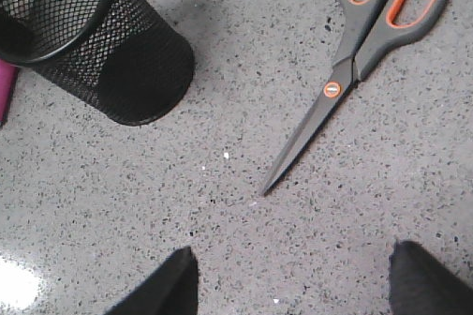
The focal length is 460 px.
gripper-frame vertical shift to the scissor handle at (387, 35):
up: 0.039 m
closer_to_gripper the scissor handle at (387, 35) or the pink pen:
the scissor handle
